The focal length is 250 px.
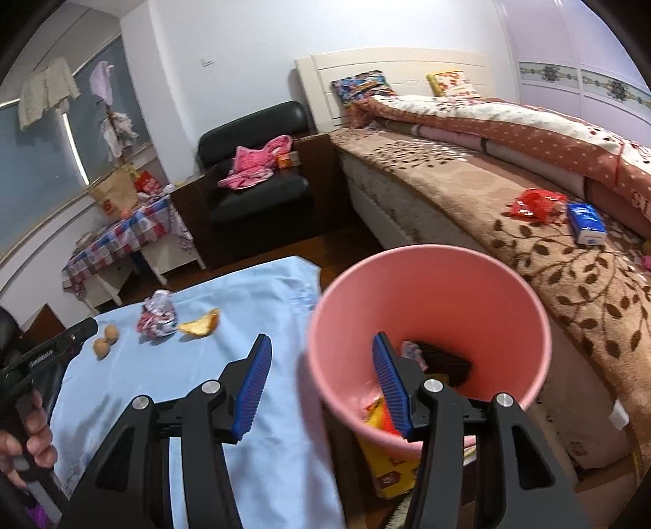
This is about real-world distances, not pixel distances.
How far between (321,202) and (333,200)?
0.063 meters

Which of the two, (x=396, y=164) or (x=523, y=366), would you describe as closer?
(x=523, y=366)

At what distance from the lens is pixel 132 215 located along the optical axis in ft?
3.826

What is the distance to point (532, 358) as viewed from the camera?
0.154m

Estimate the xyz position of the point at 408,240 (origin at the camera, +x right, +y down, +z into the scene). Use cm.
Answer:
(25.3, -10.5, 71.4)

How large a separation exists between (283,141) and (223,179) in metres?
0.442

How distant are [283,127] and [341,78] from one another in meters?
0.570

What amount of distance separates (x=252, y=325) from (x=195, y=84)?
2.028 meters

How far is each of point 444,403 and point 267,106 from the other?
2.020m

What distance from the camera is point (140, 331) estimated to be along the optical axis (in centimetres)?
31.5

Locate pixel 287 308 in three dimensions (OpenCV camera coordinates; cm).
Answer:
(-4.5, 4.0, 30.4)

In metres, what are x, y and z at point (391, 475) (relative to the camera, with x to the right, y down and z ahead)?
(0.100, 0.294, 0.272)

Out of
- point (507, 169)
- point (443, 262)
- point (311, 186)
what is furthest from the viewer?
point (311, 186)

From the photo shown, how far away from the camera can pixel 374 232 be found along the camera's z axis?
108.5 centimetres

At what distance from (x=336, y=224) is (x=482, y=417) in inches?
53.99

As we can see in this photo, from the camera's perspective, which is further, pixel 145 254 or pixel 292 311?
pixel 145 254

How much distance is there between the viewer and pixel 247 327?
298 mm

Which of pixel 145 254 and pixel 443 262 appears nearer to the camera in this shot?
pixel 443 262

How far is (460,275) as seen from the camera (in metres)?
0.265

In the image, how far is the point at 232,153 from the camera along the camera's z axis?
149.2 centimetres

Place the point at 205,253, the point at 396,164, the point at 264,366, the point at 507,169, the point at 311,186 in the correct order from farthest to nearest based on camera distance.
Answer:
1. the point at 205,253
2. the point at 311,186
3. the point at 396,164
4. the point at 507,169
5. the point at 264,366

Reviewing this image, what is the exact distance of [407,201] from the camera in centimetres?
62.8

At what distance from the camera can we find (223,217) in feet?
4.077
